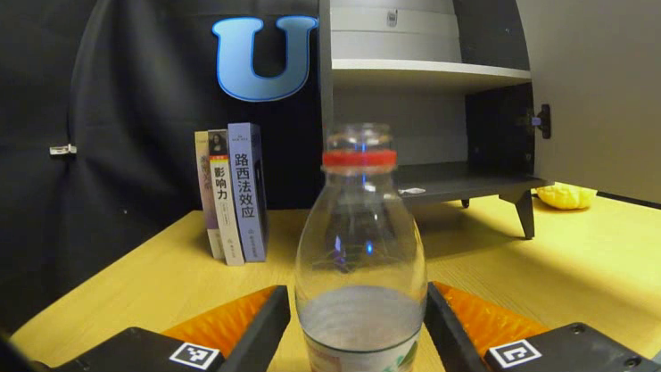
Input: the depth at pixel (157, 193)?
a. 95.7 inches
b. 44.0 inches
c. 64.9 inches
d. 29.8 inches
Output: d
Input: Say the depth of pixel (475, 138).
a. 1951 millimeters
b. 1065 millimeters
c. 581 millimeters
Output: c
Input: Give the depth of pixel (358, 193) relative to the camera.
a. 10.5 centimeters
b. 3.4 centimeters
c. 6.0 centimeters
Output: a
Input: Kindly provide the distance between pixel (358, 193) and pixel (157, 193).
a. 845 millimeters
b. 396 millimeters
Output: a
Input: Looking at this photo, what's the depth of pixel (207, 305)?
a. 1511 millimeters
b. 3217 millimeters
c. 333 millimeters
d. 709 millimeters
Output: c
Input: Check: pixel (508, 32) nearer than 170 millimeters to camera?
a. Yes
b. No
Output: b
